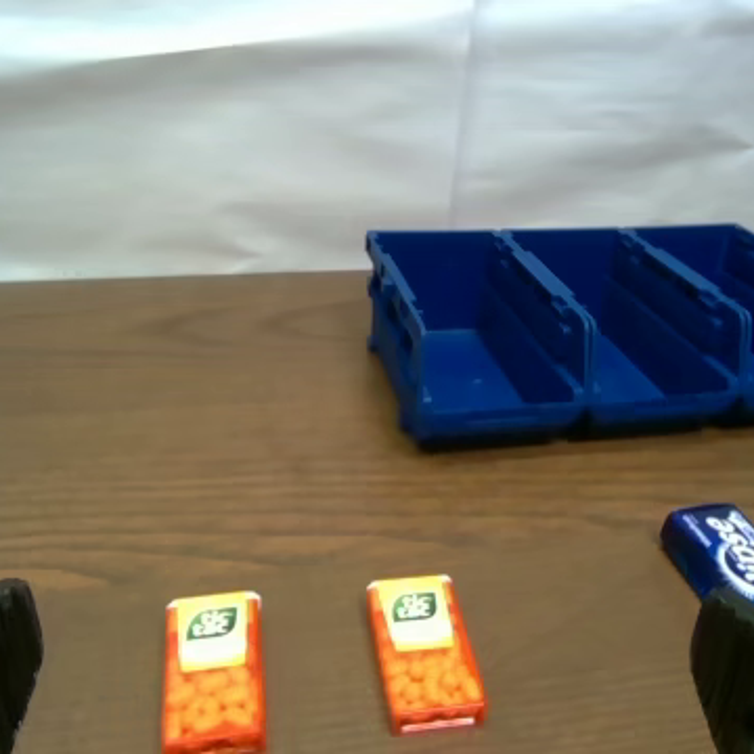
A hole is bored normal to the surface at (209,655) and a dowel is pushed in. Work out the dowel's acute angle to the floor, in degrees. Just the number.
85

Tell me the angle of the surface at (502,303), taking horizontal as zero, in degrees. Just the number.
86

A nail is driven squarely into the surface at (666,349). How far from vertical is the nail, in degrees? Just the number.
89

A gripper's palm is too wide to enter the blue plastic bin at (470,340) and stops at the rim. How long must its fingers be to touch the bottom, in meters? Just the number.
0.08

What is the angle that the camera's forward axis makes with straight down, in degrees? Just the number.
58

